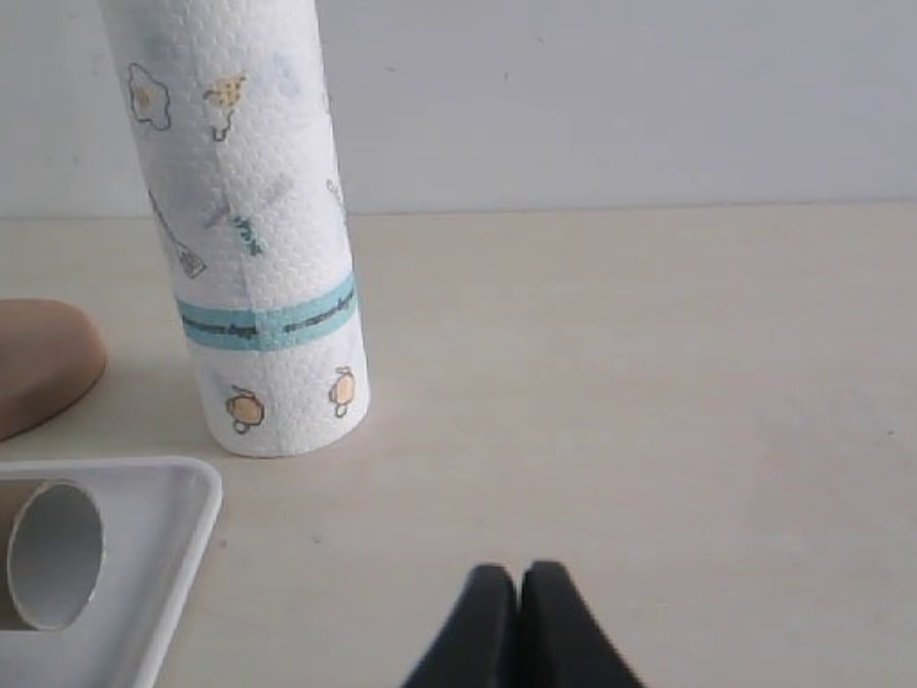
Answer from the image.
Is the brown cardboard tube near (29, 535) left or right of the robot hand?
left
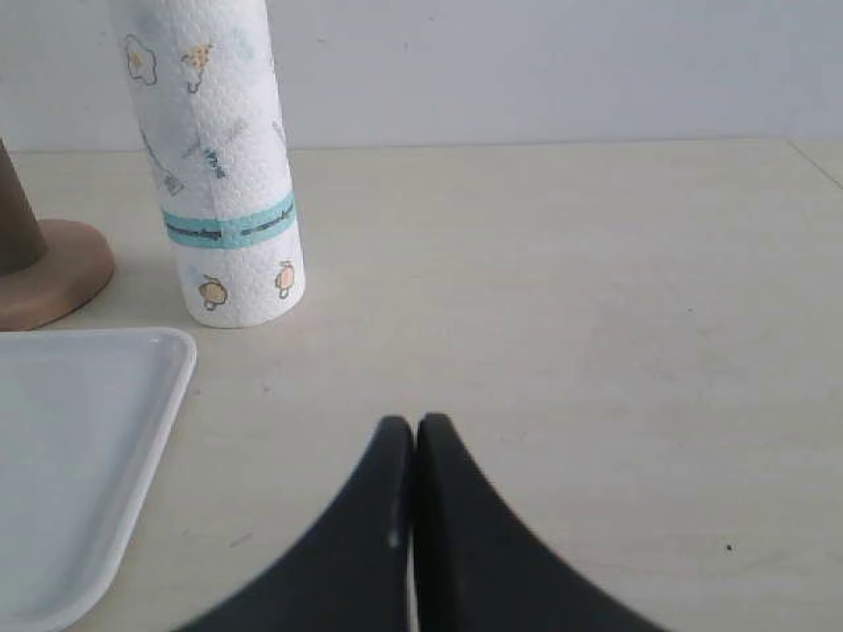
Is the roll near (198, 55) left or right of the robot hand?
left
